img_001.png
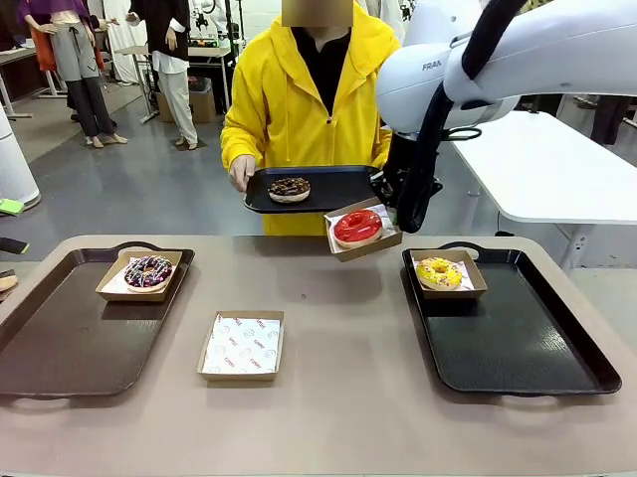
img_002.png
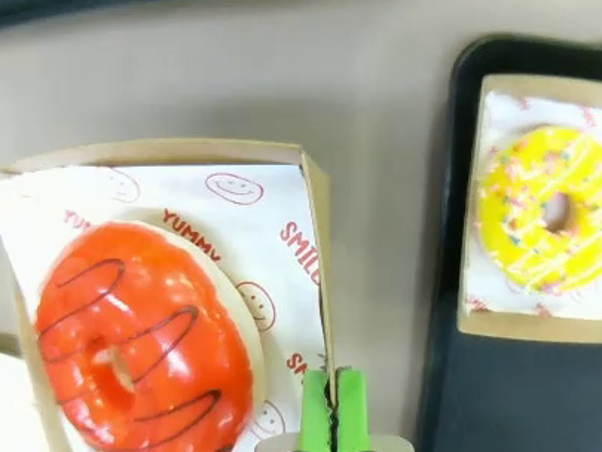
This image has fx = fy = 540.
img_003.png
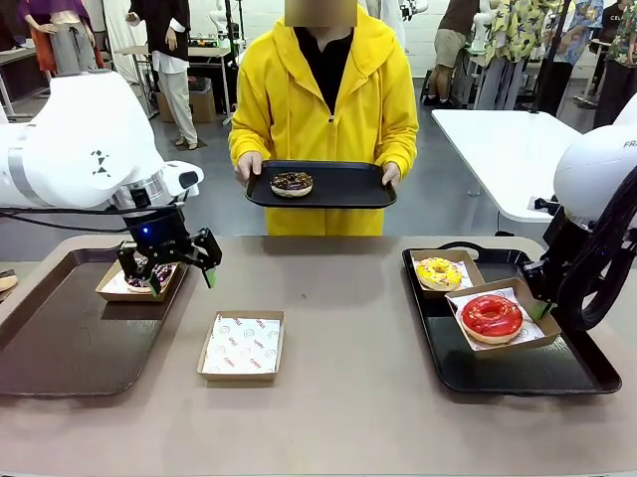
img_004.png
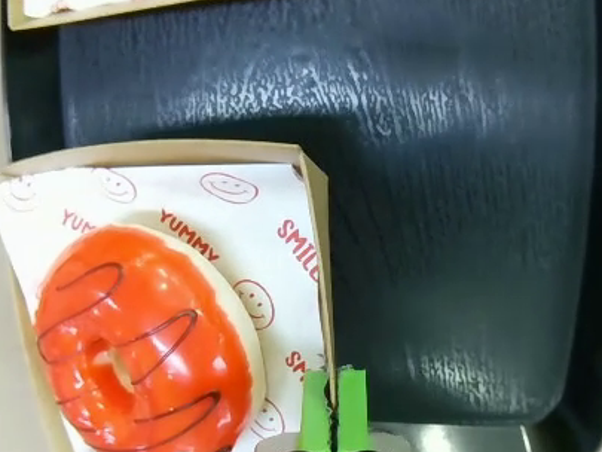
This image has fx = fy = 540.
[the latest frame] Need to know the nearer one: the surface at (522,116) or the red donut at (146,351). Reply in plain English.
The closer one is the red donut at (146,351).
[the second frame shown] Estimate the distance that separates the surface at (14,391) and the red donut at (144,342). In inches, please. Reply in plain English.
I'd say 12.5 in.
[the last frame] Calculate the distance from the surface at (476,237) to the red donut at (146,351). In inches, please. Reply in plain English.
Estimated: 5.9 in.
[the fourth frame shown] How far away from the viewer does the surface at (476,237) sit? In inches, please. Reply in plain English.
Around 9.1 in.
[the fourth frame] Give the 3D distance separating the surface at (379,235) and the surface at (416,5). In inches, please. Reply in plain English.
Roughly 4.0 in in a straight line.
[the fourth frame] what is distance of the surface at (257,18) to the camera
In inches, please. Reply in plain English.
The depth is 8.8 in.
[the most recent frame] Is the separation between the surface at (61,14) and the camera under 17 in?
yes
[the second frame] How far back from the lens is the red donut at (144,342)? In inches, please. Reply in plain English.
The depth is 5.8 in.
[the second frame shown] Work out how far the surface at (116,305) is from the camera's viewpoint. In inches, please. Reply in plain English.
It's roughly 5.9 in from the lens.
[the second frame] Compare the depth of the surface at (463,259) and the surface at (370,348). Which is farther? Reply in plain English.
Farther: the surface at (370,348)
